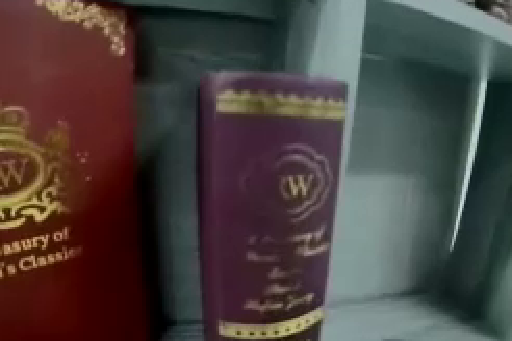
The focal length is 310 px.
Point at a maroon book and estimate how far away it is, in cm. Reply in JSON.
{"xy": [269, 254], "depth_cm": 9.9}
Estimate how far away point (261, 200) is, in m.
0.09
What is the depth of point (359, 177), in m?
0.30
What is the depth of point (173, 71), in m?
0.22
